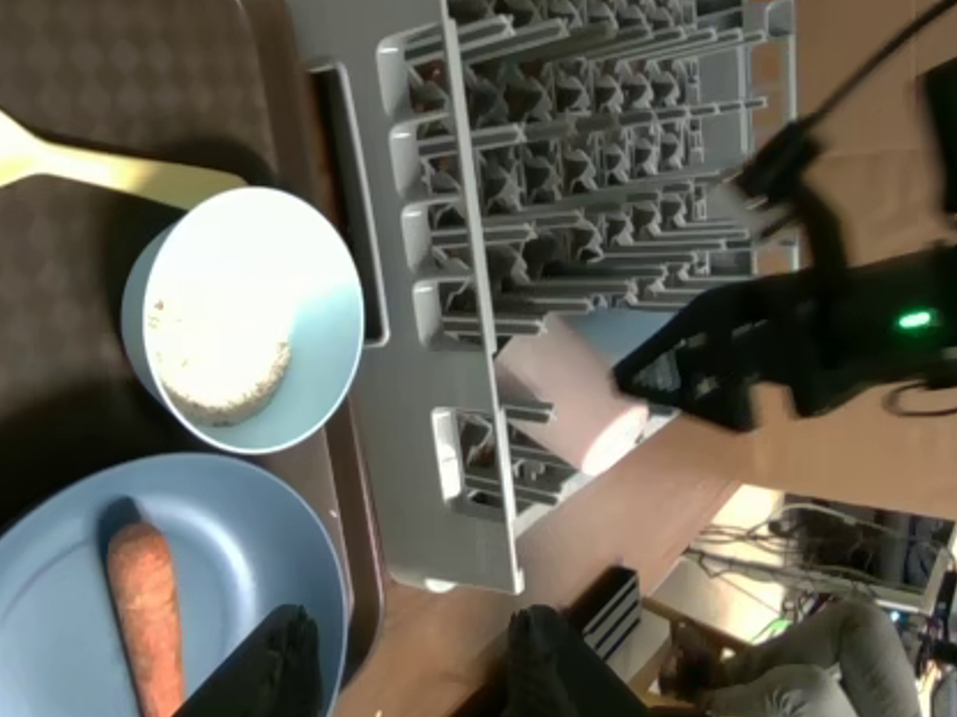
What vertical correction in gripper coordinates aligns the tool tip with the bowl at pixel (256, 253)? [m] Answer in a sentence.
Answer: The gripper should go 0.033 m down.
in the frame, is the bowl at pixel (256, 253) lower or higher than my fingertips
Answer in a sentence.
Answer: In the frame, the bowl at pixel (256, 253) appears higher than the fingertips.
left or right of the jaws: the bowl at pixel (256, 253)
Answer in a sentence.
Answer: I'd say left.
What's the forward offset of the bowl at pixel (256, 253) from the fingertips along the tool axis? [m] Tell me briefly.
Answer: 0.287 m in the pointing direction.
